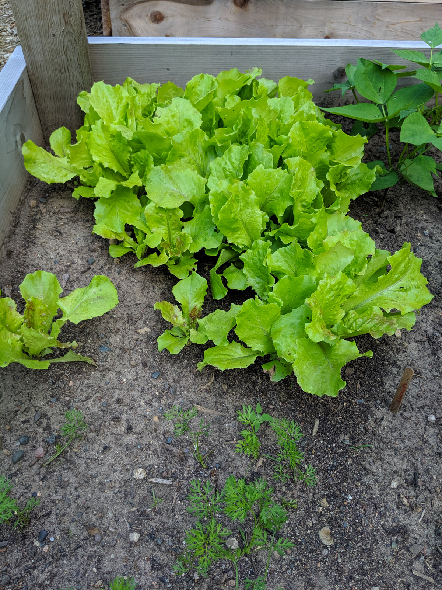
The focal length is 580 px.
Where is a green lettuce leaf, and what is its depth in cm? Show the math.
Location: (323, 365)
Edge pixels: (296, 377), (370, 350)
Apparent size = sqrt((370 - 296)**2 + (377 - 350)**2) = 79 px
Actual size ~ 11.1 cm
Distance = focal length * actual size / apparent size = 580 * 11.1 / 79 = 81.5 cm
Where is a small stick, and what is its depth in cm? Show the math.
Location: (401, 390)
Edge pixels: (392, 413), (409, 367)
Apparent size = sqrt((409 - 392)**2 + (413 - 367)**2) = 49 px
Actual size ~ 7.3 cm
Distance = focal length * actual size / apparent size = 580 * 7.3 / 49 = 86.4 cm
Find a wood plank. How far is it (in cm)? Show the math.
Location: (237, 56)
Edge pixels: (91, 58), (428, 54)
Apparent size = sqrt((428 - 91)**2 + (58 - 54)**2) = 337 px
Actual size ~ 70.1 cm
Distance = focal length * actual size / apparent size = 580 * 70.1 / 337 = 120.6 cm
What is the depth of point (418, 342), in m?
0.97
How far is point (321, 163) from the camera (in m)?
1.03
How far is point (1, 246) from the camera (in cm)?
99.7
